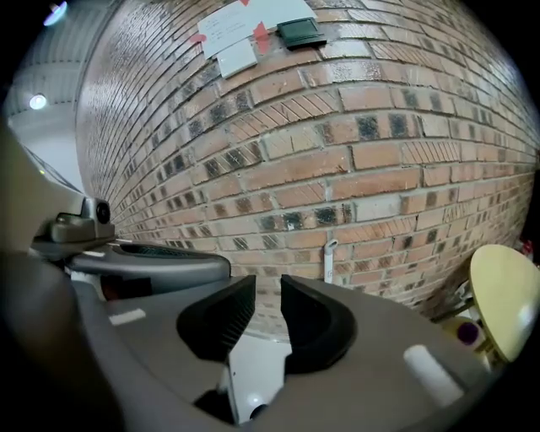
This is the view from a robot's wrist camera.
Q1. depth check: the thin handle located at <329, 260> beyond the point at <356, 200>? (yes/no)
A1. yes

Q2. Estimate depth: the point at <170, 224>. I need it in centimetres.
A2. It's 46.9 cm away.

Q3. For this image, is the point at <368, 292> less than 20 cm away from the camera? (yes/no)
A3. no

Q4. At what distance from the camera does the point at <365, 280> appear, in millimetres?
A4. Depth: 330 mm.

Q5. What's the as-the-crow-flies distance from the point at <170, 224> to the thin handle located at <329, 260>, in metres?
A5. Around 0.618 m.

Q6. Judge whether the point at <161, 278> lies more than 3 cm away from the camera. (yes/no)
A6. yes

